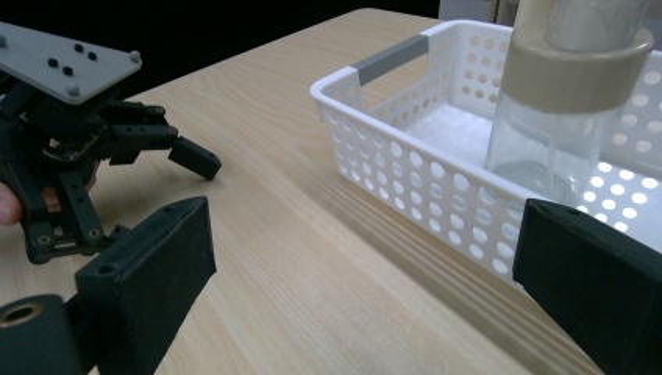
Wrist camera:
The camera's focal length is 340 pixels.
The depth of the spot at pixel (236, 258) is 0.229m.
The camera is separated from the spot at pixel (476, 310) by 0.182m.
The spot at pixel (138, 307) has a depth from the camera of 0.062m.
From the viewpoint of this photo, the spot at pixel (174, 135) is 0.275m away.
